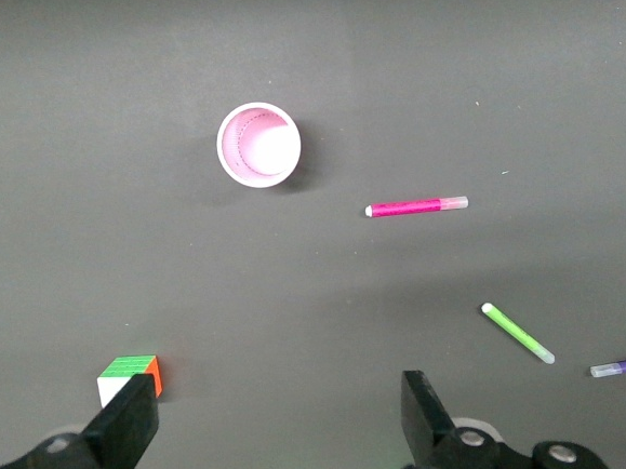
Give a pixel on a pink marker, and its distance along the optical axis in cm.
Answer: (418, 208), 55.4 centimeters
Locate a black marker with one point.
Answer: not in view
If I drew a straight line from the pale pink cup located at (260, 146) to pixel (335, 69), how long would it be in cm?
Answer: 13.5 centimeters
